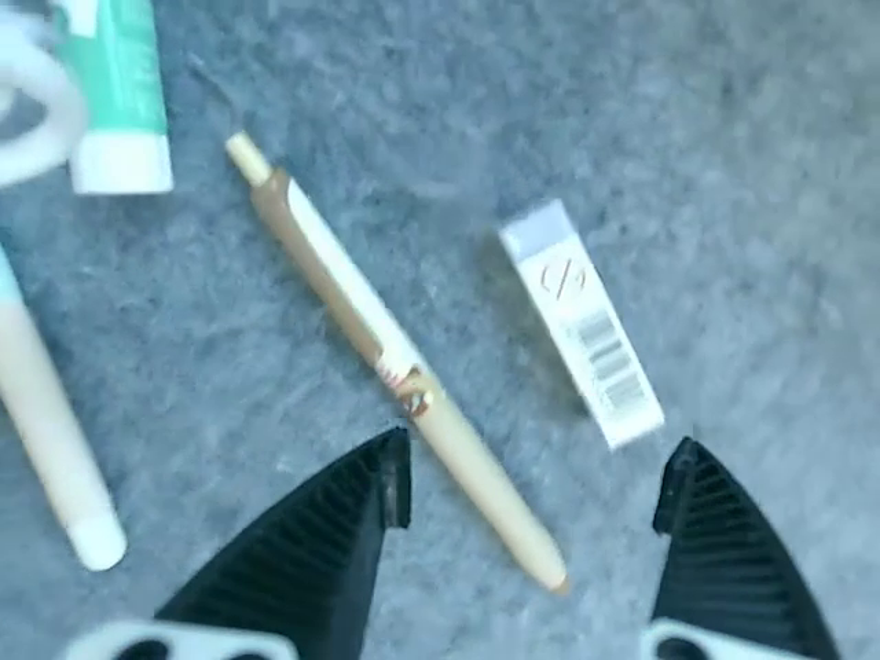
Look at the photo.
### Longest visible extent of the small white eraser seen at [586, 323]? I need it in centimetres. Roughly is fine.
6

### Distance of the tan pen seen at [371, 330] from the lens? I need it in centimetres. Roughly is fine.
15

